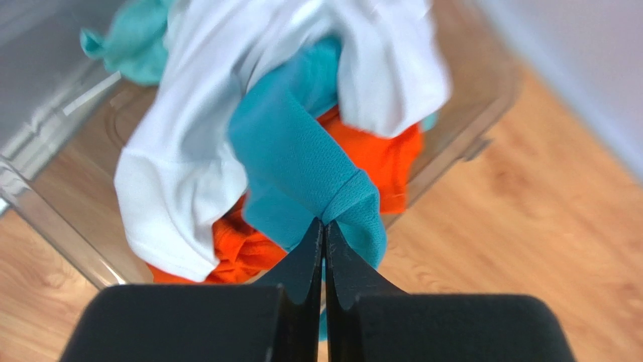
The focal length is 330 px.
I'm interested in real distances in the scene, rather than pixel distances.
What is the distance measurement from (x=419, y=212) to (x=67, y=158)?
38.1cm

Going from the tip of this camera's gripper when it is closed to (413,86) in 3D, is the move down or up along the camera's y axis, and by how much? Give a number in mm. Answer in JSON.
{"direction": "up", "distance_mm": 89}

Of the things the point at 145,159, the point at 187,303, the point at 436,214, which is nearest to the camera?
the point at 187,303

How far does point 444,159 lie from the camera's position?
42.0 centimetres

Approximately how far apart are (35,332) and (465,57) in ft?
1.843

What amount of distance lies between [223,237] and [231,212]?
0.080 ft

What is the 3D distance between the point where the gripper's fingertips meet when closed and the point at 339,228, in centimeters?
1.9

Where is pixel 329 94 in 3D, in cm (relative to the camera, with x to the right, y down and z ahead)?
(0.2, -6.5, 23.6)

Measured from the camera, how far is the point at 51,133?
11.82 inches

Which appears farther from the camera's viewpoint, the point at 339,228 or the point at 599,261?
the point at 599,261

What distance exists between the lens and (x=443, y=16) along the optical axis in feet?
1.381

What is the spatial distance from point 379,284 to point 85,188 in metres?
0.334

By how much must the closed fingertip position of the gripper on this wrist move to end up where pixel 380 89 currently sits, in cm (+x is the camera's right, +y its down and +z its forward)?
(3.9, -8.6, 8.1)

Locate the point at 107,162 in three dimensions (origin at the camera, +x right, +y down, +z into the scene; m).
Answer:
(-0.211, -0.021, 0.313)

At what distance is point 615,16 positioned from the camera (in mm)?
379

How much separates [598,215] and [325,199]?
0.553m

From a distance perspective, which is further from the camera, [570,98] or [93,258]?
[570,98]

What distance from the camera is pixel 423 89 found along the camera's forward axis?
9.48 inches

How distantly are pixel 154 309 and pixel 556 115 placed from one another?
58.1 cm

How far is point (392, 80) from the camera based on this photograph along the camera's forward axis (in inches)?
9.07

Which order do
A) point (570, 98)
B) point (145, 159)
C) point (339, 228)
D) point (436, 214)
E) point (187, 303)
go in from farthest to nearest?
point (570, 98) > point (436, 214) > point (145, 159) > point (339, 228) > point (187, 303)

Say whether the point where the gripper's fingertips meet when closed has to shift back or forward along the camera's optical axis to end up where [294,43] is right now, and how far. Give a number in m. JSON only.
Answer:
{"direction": "forward", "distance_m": 0.074}

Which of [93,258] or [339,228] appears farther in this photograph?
[93,258]

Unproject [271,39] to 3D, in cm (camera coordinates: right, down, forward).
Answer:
(-3.7, -9.8, 22.1)

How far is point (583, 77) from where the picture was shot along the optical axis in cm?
46.0

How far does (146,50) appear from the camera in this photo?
0.305m

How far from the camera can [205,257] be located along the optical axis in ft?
0.917
